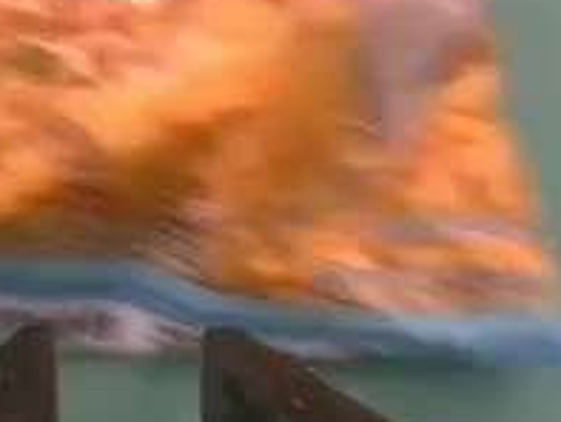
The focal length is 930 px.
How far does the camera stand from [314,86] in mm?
130

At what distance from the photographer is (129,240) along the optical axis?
12.2 centimetres

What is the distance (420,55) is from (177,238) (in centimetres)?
4.3

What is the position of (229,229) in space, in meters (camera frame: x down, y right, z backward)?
(0.003, -0.007, -0.126)

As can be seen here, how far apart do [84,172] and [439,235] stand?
0.051m

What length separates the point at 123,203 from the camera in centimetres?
11.9

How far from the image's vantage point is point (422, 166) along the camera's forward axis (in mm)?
138

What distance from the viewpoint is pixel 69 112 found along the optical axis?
0.115 meters

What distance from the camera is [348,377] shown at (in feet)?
0.492

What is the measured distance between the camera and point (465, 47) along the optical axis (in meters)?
0.141

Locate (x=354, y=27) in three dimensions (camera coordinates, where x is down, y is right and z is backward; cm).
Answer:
(-2.5, 0.9, -13.4)

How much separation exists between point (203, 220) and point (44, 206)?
0.073 ft

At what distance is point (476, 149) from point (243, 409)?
66mm

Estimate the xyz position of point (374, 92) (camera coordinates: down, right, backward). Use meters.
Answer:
(-0.017, 0.012, -0.136)

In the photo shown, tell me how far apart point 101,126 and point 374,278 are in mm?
44

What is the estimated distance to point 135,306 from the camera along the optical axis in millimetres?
127

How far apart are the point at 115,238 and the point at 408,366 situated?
0.057m

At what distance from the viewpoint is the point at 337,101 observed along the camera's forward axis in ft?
0.437
